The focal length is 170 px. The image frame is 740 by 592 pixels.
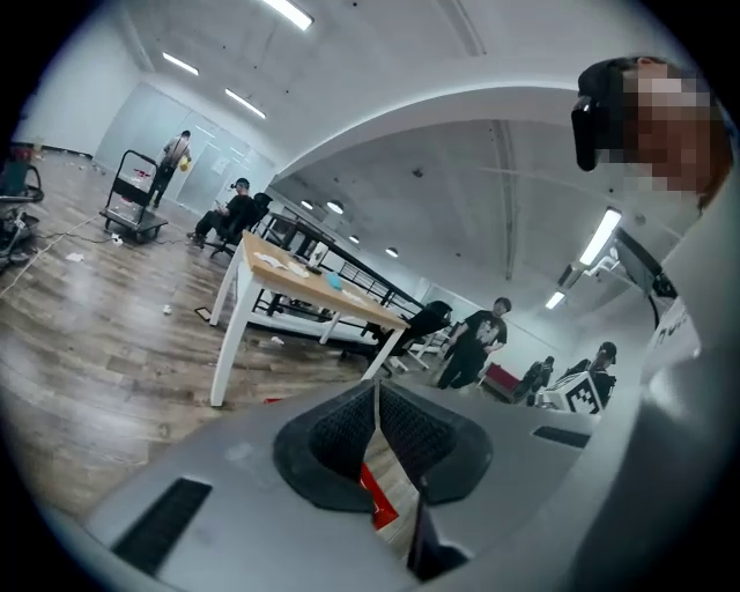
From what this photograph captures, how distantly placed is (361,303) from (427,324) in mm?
819

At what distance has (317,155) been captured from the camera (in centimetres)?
229.2

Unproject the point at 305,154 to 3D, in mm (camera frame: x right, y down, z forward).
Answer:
(-1164, -2434, 2411)

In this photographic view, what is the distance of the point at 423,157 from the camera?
2.693 meters

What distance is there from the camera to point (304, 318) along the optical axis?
6.694 feet

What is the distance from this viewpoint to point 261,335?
1.348 metres

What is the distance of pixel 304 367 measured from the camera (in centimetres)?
134.1

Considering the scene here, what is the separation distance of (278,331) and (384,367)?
4.075ft

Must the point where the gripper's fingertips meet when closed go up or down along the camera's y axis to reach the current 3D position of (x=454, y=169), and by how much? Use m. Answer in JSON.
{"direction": "up", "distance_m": 2.315}

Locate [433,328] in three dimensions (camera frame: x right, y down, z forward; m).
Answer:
(0.578, 0.324, 1.639)

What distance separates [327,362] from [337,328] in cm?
69.9

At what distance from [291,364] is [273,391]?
0.346m

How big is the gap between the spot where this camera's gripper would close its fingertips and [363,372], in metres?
1.878

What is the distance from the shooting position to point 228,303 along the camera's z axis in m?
1.402

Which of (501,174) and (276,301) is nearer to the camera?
(276,301)

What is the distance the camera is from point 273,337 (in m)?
1.436

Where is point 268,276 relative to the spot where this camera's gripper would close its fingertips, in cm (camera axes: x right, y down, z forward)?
(-36.7, -11.8, 43.6)

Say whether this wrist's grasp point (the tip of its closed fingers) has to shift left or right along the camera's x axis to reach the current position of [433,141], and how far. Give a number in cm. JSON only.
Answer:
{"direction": "right", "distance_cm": 97.1}

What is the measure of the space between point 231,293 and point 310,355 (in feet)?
3.658

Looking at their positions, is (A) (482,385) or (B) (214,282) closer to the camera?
(B) (214,282)

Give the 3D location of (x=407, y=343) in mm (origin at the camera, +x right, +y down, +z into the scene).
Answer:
(348, 495, 1740)

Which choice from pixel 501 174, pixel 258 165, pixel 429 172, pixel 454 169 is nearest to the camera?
pixel 501 174

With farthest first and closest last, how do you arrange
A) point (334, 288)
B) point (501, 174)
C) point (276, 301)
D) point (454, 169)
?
point (454, 169) → point (501, 174) → point (276, 301) → point (334, 288)

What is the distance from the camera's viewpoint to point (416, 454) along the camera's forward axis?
6.8 centimetres

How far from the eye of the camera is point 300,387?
109.9cm

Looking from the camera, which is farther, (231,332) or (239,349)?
(239,349)

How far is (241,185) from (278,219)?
1.030 m
